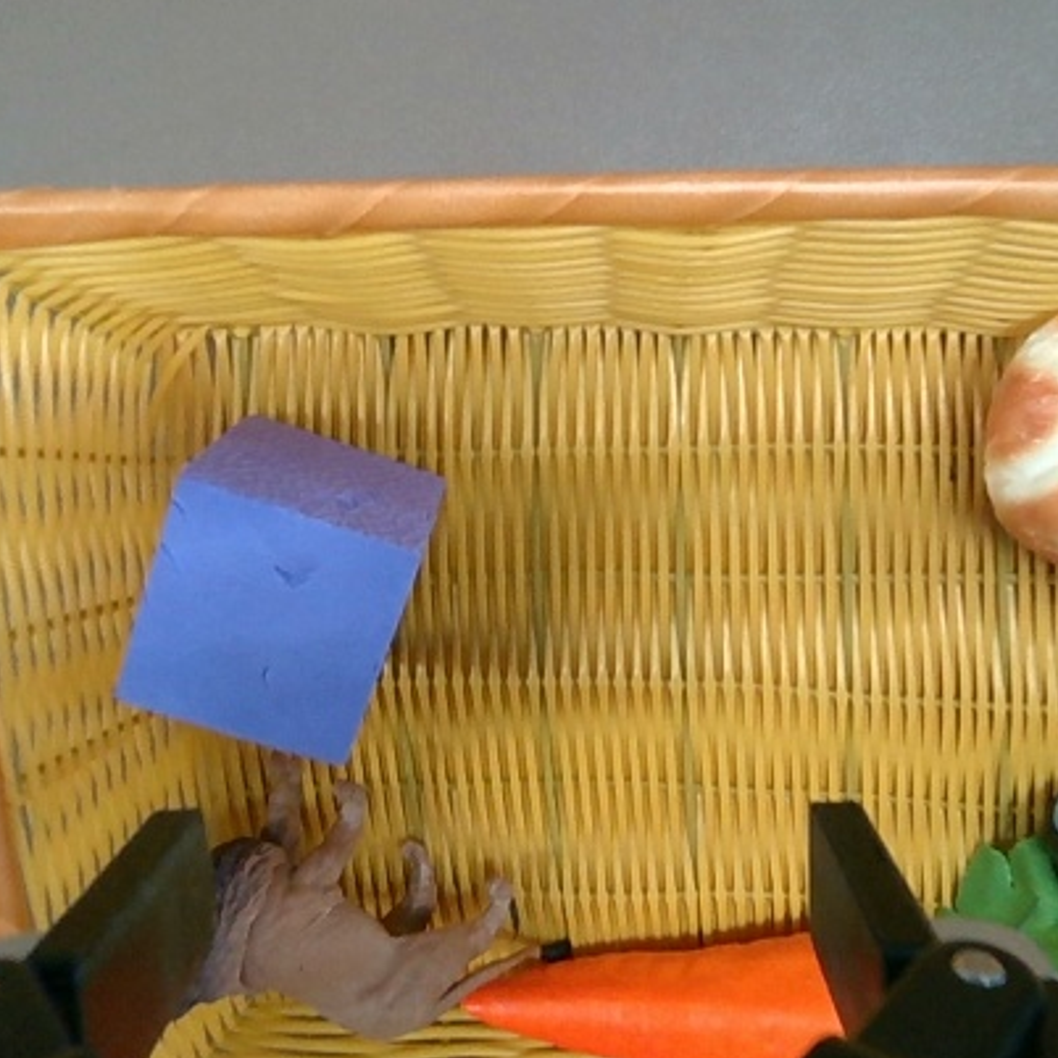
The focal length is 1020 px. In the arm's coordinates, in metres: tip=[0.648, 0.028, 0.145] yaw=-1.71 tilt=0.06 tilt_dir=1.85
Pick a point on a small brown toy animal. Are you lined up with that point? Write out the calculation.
Small brown toy animal: pixel (325, 940)
Where the gripper would land: (564, 581)
Gap right in the picture ≈ -0.064 m
Gap up in the picture ≈ -0.089 m
Picture right, in the arm's axes = (cos(yaw), sin(yaw)) = (cos(-1.71), sin(-1.71)) = (-0.139, -0.990)
Picture up, in the arm's axes = (-sin(yaw), cos(yaw)) = (0.990, -0.139)
Move = gap right * picture right + gap up * picture up = -0.064 * (-0.139, -0.990) + (-0.089) * (0.990, -0.139) = (-0.079, 0.076) m
Target = tip + move = (0.648, 0.028) + (-0.079, 0.076) = (0.569, 0.104) m
Distance to move = sqrt((-0.079)^2 + 0.076^2) = 0.110 m
Lined up (within 0.02 m)? 0.110 >= 0.02, so no
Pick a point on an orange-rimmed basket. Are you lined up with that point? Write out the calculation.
Orange-rimmed basket: pixel (519, 209)
Where the gripper would land: (564, 581)
Gap right in the picture ≈ -0.004 m
Gap up in the picture ≈ 0.103 m
Picture right, in the arm's axes = (cos(yaw), sin(yaw)) = (cos(-1.71), sin(-1.71)) = (-0.139, -0.990)
Picture up, in the arm's axes = (-sin(yaw), cos(yaw)) = (0.990, -0.139)
Move = gap right * picture right + gap up * picture up = -0.004 * (-0.139, -0.990) + 0.103 * (0.990, -0.139) = (0.103, -0.010) m
Target = tip + move = (0.648, 0.028) + (0.103, -0.010) = (0.751, 0.018) m
Distance to move = sqrt(0.103^2 + (-0.010)^2) = 0.103 m
Lined up (within 0.02 m)? 0.103 >= 0.02, so no
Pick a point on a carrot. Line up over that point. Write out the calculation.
Carrot: pixel (654, 1004)
Where the gripper would land: (564, 581)
Gap right in the picture ≈ 0.027 m
Gap up in the picture ≈ -0.125 m
Picture right, in the arm's axes = (cos(yaw), sin(yaw)) = (cos(-1.71), sin(-1.71)) = (-0.139, -0.990)
Picture up, in the arm's axes = (-sin(yaw), cos(yaw)) = (0.990, -0.139)
Move = gap right * picture right + gap up * picture up = 0.027 * (-0.139, -0.990) + (-0.125) * (0.990, -0.139) = (-0.128, -0.009) m
Target = tip + move = (0.648, 0.028) + (-0.128, -0.009) = (0.520, 0.019) m
Distance to move = sqrt((-0.128)^2 + (-0.009)^2) = 0.128 m
Lined up before the move (within 0.02 m)? 0.128 >= 0.02, so no
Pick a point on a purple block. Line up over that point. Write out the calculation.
Purple block: pixel (280, 585)
Where the gripper would land: (564, 581)
Gap right in the picture ≈ -0.063 m
Gap up in the picture ≈ 0.017 m
Picture right, in the arm's axes = (cos(yaw), sin(yaw)) = (cos(-1.71), sin(-1.71)) = (-0.139, -0.990)
Picture up, in the arm's axes = (-sin(yaw), cos(yaw)) = (0.990, -0.139)
Move = gap right * picture right + gap up * picture up = -0.063 * (-0.139, -0.990) + 0.017 * (0.990, -0.139) = (0.026, 0.060) m
Target = tip + move = (0.648, 0.028) + (0.026, 0.060) = (0.674, 0.088) m
Distance to move = sqrt(0.026^2 + 0.060^2) = 0.065 m
Lined up before the move (within 0.02 m)? 0.065 >= 0.02, so no
